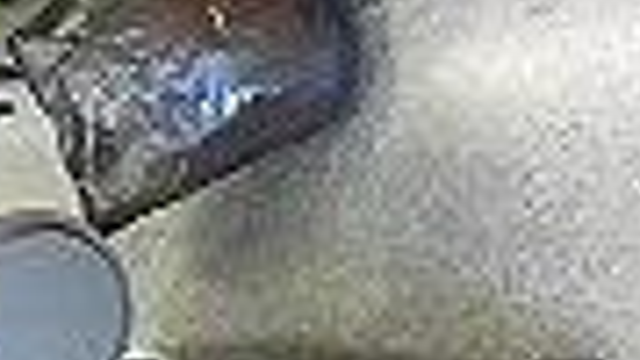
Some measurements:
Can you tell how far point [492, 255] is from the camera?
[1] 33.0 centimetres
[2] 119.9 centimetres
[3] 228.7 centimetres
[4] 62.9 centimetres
[4] 62.9 centimetres

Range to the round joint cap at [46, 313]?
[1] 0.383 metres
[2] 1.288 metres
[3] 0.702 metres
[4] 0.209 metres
[1] 0.383 metres

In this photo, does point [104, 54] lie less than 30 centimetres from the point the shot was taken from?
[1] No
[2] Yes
[1] No

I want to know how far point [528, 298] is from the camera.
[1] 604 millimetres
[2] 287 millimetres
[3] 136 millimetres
[1] 604 millimetres

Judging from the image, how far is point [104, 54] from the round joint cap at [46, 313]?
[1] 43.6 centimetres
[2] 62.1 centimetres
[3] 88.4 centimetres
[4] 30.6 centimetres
[4] 30.6 centimetres

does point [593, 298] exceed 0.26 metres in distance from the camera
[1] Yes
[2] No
[1] Yes

